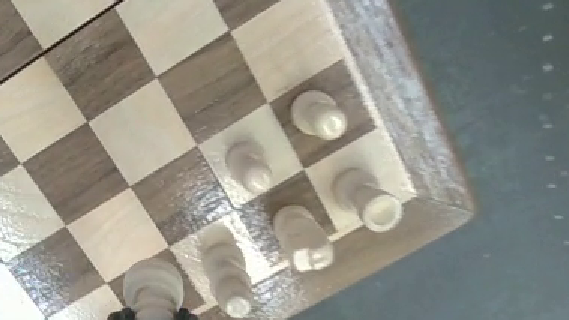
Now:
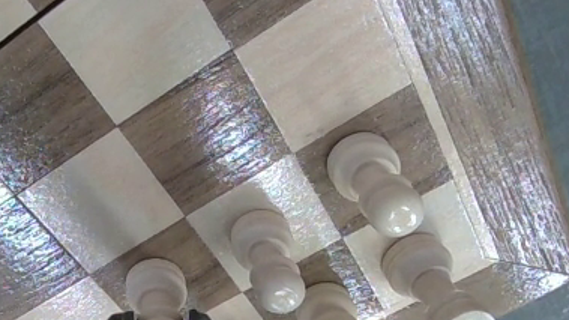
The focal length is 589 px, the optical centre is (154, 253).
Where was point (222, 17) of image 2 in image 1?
[224, 10]
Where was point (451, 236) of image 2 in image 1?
[379, 172]
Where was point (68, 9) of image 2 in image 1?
[133, 0]
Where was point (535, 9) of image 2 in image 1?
[428, 31]
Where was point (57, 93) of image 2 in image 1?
[121, 53]
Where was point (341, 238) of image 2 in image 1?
[303, 169]
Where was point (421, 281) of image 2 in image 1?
[357, 193]
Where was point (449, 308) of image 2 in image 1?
[370, 197]
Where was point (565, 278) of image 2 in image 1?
[468, 214]
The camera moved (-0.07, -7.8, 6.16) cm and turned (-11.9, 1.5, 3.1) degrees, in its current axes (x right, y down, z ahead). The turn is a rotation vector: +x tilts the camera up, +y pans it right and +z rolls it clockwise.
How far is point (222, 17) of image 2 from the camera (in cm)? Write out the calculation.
Same point in image 1: (224, 10)
Lens distortion: small
Without the rotation = (224, 10) rotated by (11.9, -1.5, -3.1) degrees = (197, -152)
Shift in y = -152 - 17 = -169 px
Pixels from centre = -152 - 253 = -405 px
Depth = (focal length * move down - pixels from centre * move ahead) / shift = (589 * (-7.8) - (-405) * 6.16) / (-169) = (-4594.2 - (-2494.8)) / (-169) = -2099.4 / (-169) = 12.4 cm
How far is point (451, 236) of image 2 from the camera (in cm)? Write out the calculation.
Same point in image 1: (379, 172)
Lens distortion: small
Without the rotation = (379, 172) rotated by (11.9, -1.5, -3.1) degrees = (365, 31)
Shift in y = 31 - 236 = -205 px
Pixels from centre = 31 - 253 = -222 px
Depth = (focal length * move down - pixels from centre * move ahead) / shift = (589 * (-7.8) - (-222) * 6.16) / (-205) = (-4594.2 - (-1367.52)) / (-205) = -3226.68 / (-205) = 15.7 cm
